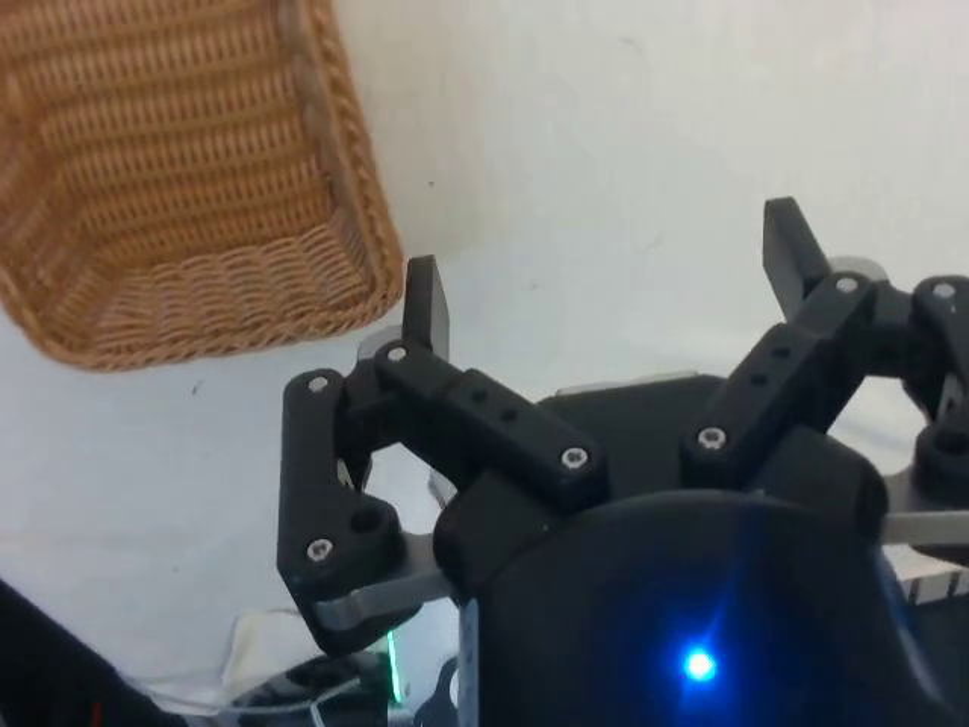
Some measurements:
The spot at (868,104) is zero centimetres above the table.
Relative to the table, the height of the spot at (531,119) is zero centimetres.
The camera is forty-two centimetres above the table.
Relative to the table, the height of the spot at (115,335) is five centimetres.
